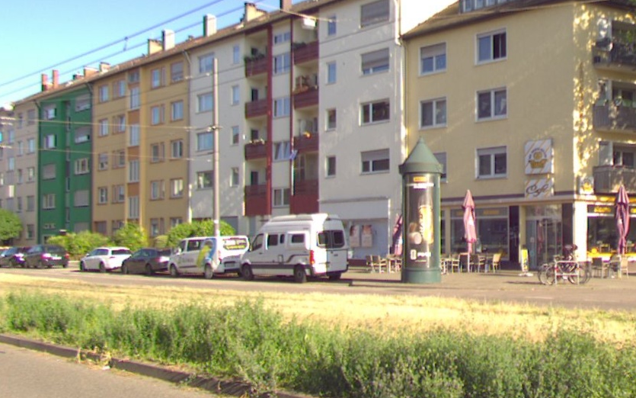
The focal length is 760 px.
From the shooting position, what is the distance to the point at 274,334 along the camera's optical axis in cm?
799

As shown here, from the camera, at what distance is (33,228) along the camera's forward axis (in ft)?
269

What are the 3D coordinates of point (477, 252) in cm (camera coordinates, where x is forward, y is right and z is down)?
(3783, 808, 264)

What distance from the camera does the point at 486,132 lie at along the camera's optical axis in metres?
37.3

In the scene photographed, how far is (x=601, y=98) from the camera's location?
110ft

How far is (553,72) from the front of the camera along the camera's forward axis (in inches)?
1344

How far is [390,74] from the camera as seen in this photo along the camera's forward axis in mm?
42194

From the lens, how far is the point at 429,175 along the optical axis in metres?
28.1

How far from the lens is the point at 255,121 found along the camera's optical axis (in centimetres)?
5388

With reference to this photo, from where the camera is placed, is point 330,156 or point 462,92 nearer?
point 462,92

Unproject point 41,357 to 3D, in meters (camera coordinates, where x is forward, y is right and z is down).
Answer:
(10.54, -3.45, 1.97)

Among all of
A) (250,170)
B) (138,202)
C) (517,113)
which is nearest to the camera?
(517,113)

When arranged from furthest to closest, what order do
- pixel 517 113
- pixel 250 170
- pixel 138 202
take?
pixel 138 202
pixel 250 170
pixel 517 113

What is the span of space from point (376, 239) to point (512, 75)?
12258 millimetres

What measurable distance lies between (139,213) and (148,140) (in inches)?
221

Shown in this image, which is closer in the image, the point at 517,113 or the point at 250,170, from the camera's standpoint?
the point at 517,113

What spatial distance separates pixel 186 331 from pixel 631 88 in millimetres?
32060

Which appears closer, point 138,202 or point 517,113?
point 517,113

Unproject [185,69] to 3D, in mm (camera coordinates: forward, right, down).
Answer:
(59836, -9493, -9317)

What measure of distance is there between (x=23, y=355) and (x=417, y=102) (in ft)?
107

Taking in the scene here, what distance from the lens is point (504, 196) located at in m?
36.2

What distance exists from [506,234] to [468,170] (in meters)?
6.39

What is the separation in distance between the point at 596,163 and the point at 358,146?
14.9m
